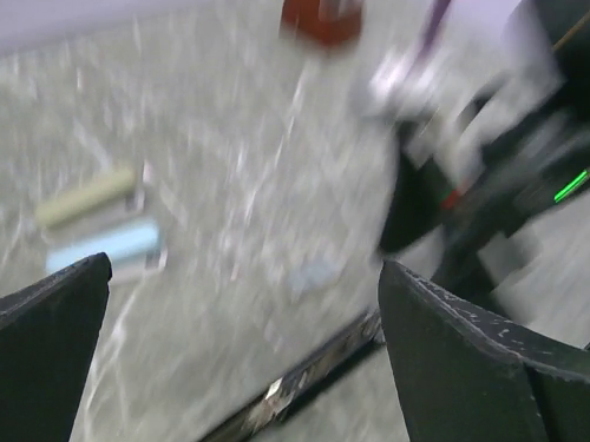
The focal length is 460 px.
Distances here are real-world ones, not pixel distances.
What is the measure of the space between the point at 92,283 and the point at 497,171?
0.23m

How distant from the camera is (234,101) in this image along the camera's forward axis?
2.005 ft

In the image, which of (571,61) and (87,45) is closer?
(571,61)

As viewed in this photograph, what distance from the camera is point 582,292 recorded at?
503 millimetres

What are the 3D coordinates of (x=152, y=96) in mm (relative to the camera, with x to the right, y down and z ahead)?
(-189, -166, 597)

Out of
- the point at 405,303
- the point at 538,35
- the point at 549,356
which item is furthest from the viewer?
the point at 538,35

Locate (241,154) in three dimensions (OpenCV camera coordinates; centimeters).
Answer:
(-6.5, -8.0, 55.6)

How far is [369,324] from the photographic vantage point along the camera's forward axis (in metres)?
0.45

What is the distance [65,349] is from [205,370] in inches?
11.99

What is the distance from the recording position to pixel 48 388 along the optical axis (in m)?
0.10

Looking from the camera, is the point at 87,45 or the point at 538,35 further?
the point at 87,45

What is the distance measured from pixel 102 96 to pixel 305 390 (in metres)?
0.45

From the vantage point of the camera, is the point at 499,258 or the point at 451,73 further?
the point at 451,73

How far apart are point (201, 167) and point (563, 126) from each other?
0.37 m

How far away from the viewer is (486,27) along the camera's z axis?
0.81 metres

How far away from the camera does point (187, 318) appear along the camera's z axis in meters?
0.42

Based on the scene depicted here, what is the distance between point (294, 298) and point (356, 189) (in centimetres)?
16.5

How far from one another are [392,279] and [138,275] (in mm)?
358

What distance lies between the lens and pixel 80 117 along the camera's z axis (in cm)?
55.8

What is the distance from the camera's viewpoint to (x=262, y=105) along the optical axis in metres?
0.61

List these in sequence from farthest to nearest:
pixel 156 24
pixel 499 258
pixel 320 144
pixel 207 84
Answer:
pixel 156 24, pixel 207 84, pixel 320 144, pixel 499 258

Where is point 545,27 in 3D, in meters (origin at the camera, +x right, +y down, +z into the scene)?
(0.118, -0.091, 0.223)

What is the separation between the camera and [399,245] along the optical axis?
1.254ft
